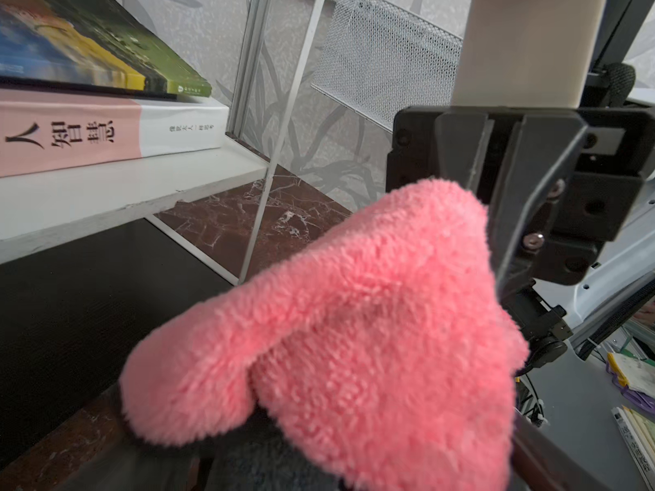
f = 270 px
Input: checking depth order, the surface at 581,69 or the surface at 149,212 nearer the camera?
Output: surface at 581,69
Input: checking depth order, the surface at 66,219 or the surface at 68,356 nearer the camera?
Output: surface at 66,219
Input: checking depth order, the surface at 44,192 or the surface at 522,225 nearer the camera?
Output: surface at 522,225
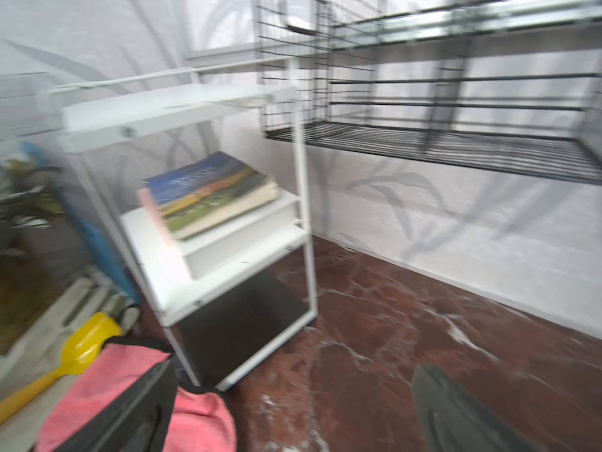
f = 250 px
Input: checking depth order, the surface at 432,43 or the surface at 13,134 nearer the camera?
Output: surface at 432,43
Input: checking depth order, the surface at 25,102 or the surface at 18,394 nearer the camera?
Output: surface at 18,394
Input: checking depth order, the surface at 568,203 or the surface at 420,232 nearer the camera?
Output: surface at 568,203
